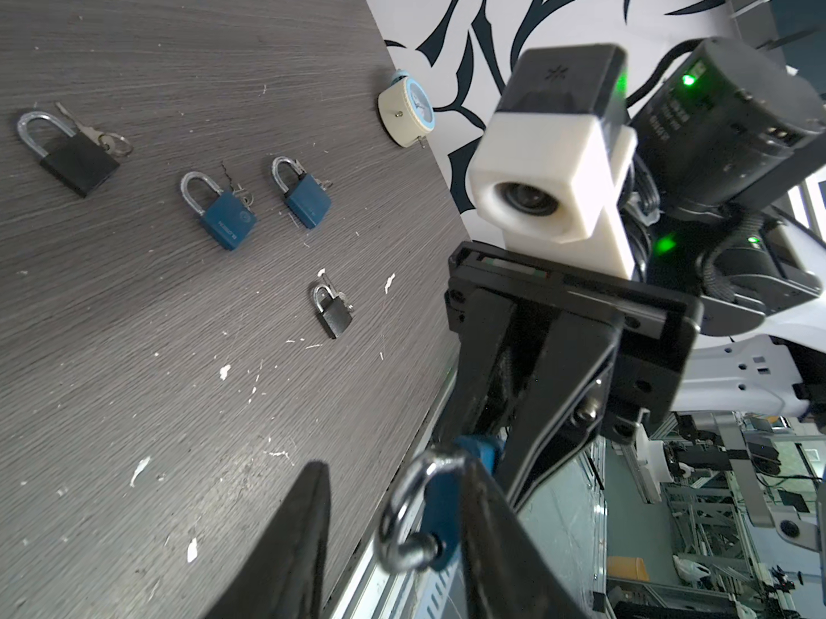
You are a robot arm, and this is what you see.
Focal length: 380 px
the blue padlock near <306, 199> offset from the jaw tips along pointing direction: 0.314 meters
end effector lateral offset to the blue padlock near <306, 199>: 0.080 meters left
the black lock near <333, 312> left or right of hand: Left
